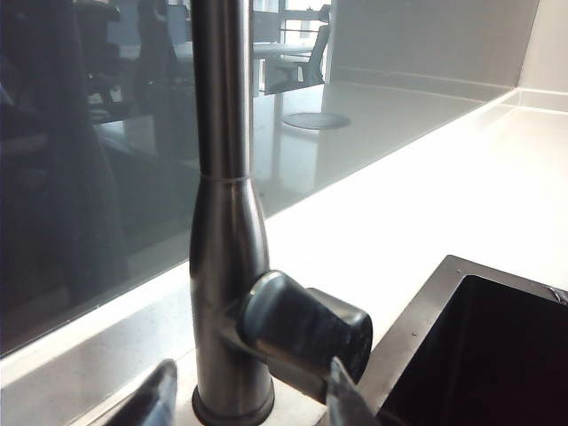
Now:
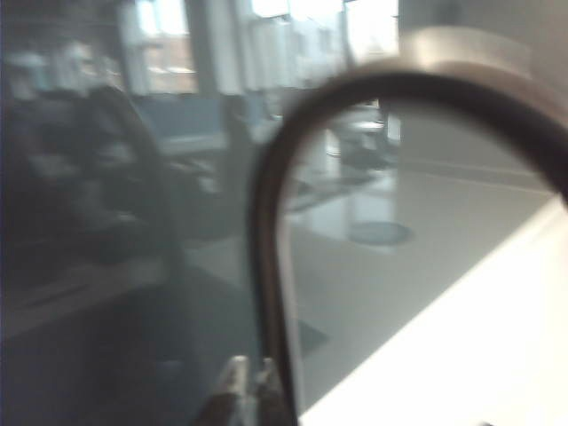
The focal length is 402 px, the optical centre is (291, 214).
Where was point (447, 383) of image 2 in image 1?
[403, 231]
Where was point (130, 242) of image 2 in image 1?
out of view
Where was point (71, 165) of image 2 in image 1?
out of view
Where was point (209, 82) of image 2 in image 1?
out of view
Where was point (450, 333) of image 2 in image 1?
[399, 194]
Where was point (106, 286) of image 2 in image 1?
out of view
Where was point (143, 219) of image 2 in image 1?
out of view
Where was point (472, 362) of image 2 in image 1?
[426, 215]
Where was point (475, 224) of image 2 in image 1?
[430, 80]
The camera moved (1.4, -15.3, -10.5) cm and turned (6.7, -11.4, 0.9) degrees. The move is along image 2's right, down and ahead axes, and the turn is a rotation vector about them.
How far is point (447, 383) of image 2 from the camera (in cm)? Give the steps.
Same point in image 1: (403, 231)
Lens distortion: small
With the camera's turn undone = (403, 231) rotated by (-6.7, 11.4, -0.9) degrees = (498, 279)
Shift in y = 279 - 383 = -104 px
Pixels from centre = 279 - 214 = 65 px
Depth = (focal length · move down - pixels from centre · move ahead) / shift = (402 · (-15.3) - 65 · (-10.5)) / (-104) = (-6150.6 - (-682.5)) / (-104) = -5468.1 / (-104) = 52.6 cm
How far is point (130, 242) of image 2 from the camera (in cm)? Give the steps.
Same point in image 1: out of view, so can't triangulate
Estimated depth ≈ 26.7 cm
